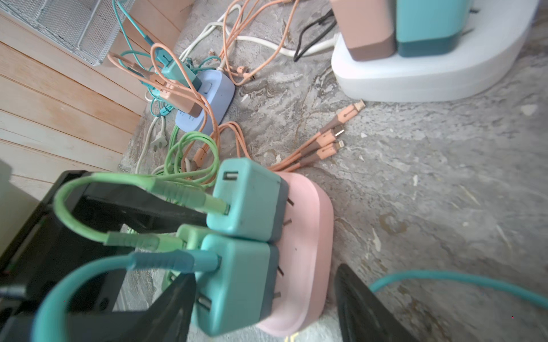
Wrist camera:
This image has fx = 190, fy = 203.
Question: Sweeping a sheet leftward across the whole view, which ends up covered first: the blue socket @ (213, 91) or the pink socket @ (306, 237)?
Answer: The pink socket.

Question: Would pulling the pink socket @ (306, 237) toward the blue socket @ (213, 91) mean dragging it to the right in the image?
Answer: No.

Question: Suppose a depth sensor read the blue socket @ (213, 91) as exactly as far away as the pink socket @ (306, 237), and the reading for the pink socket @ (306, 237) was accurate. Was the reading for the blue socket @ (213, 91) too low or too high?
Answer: Too low.

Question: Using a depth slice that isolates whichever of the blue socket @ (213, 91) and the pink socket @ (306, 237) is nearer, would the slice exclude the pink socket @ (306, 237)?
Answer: No.

